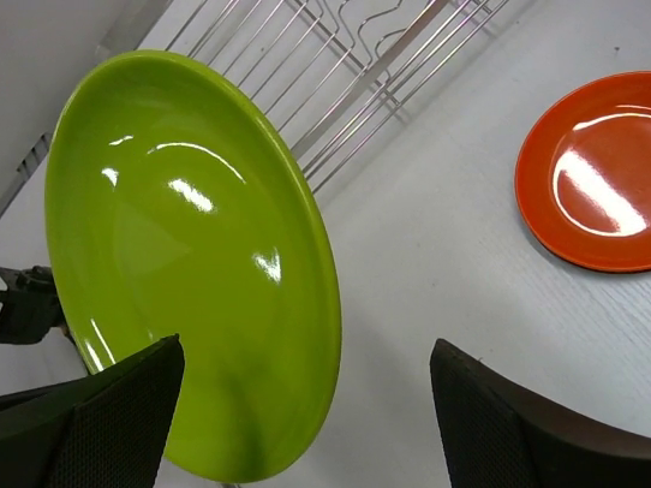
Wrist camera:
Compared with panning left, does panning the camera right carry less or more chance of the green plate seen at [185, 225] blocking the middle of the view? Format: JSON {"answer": "less"}
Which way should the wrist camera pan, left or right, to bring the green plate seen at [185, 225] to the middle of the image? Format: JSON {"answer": "left"}
